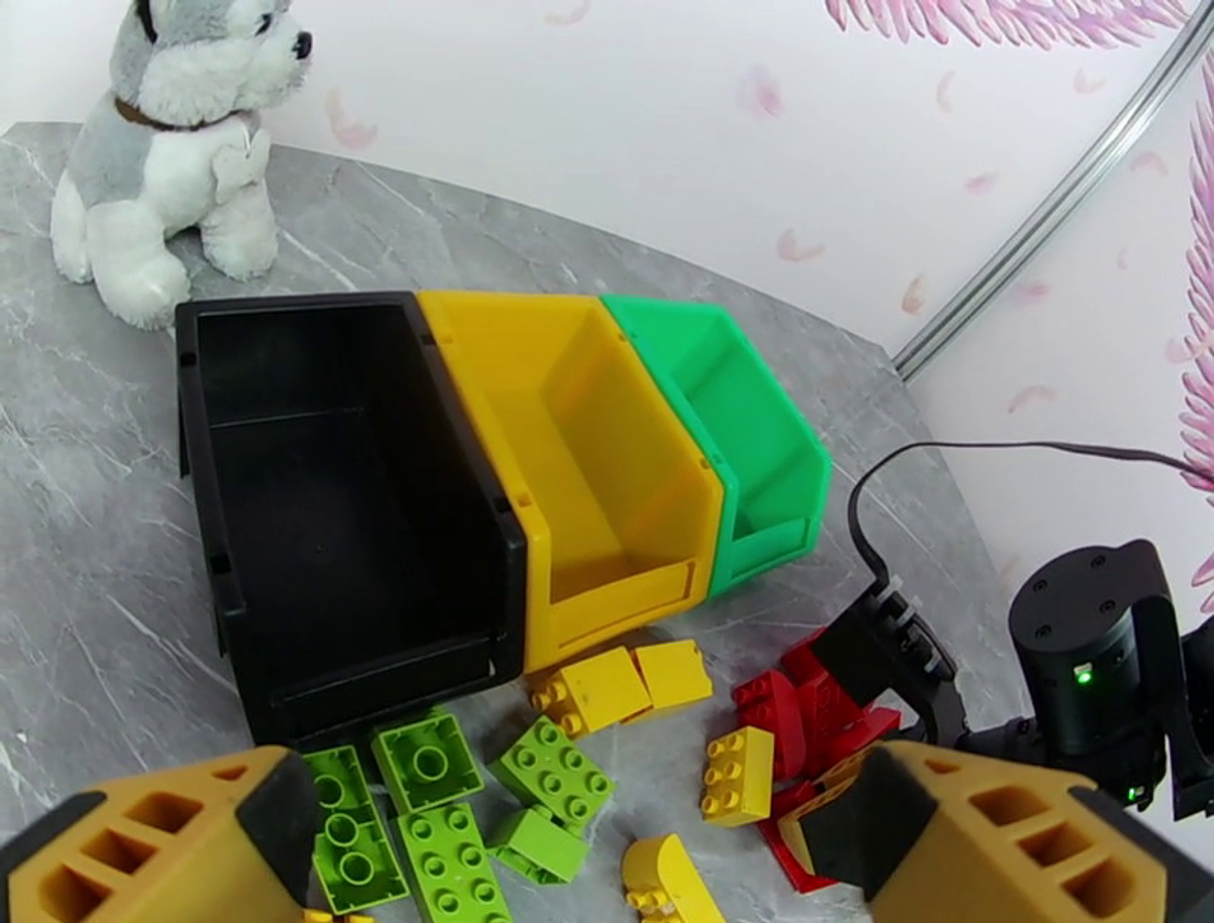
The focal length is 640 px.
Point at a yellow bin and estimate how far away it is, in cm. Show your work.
Position in the image: (613, 492)
Edges: (541, 294), (637, 624)
Span in pixels = sqrt((637 - 541)^2 + (624 - 294)^2) = 344 px
True span ≈ 18.3 cm
Distance from the camera = focal length * true span / span in pixels = 640 * 18.3 / 344 = 34.0 cm
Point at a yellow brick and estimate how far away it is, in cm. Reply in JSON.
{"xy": [588, 697], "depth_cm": 27.1}
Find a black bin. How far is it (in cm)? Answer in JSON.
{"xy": [364, 542], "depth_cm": 29.2}
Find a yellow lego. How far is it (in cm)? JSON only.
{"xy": [744, 755], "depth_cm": 29.3}
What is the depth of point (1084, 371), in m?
0.60
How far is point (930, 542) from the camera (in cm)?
58.1
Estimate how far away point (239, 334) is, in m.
0.24
